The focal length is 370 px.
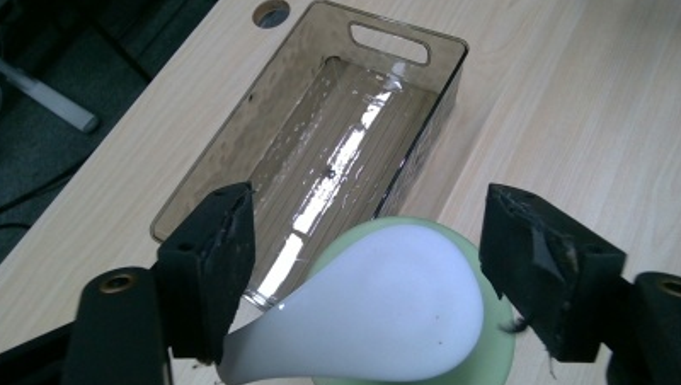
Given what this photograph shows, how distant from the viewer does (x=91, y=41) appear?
1380 millimetres

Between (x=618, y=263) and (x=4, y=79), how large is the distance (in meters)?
1.907

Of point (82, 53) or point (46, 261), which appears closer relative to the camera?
point (46, 261)

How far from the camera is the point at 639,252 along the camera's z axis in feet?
0.963

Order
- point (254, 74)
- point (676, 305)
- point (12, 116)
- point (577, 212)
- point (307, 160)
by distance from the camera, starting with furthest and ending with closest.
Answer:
point (12, 116) > point (254, 74) > point (307, 160) > point (577, 212) > point (676, 305)

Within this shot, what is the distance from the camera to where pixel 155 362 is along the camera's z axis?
0.049 m

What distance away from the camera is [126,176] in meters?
0.404

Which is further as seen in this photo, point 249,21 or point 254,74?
point 249,21

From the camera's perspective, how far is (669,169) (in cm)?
31.3

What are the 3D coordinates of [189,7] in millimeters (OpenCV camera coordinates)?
(-565, -693, 1367)

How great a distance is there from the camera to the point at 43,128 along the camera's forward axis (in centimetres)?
125.3

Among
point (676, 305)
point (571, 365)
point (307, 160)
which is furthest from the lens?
point (307, 160)

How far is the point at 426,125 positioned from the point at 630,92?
220 mm

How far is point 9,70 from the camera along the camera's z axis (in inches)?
48.76

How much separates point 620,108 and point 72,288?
0.556 m

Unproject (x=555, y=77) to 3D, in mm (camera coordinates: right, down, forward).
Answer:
(212, -113, 362)

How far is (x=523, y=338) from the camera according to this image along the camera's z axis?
286 mm

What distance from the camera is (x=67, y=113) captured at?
1212 millimetres

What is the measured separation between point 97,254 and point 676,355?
1.445 feet

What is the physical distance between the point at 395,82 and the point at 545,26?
0.168 meters

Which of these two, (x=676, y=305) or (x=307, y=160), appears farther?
(x=307, y=160)

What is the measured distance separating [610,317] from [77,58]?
5.671 ft

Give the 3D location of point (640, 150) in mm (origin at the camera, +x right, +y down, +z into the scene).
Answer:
(263, -37, 323)
